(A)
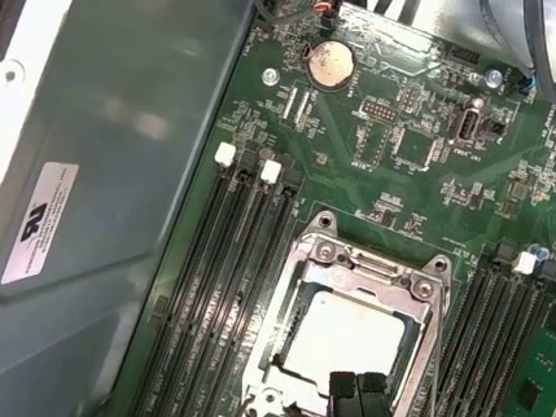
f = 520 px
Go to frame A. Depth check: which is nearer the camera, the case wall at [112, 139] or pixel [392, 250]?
case wall at [112, 139]
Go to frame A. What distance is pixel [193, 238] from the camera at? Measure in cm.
23.3
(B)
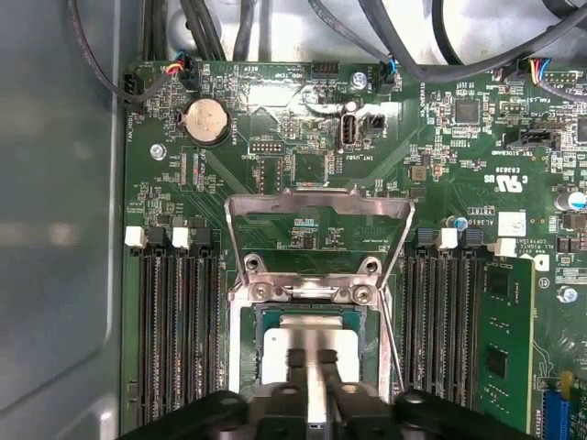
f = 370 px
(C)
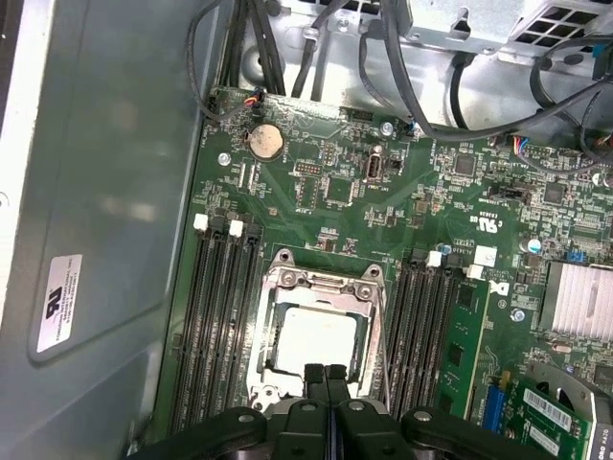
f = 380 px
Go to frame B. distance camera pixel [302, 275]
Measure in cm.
16.9
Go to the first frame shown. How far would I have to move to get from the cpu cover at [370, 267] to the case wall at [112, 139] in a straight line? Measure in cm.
12.4
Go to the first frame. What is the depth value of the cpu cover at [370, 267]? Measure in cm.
22.5
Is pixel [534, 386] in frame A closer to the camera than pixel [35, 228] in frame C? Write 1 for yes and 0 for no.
0
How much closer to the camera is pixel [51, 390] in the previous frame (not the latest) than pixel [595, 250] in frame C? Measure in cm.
10.5
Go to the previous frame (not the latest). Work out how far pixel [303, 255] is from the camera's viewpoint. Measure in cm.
17.1
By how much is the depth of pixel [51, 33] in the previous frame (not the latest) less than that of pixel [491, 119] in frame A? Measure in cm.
9.2
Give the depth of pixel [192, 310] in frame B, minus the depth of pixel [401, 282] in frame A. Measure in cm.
-5.5
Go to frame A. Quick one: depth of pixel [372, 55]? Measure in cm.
22.7
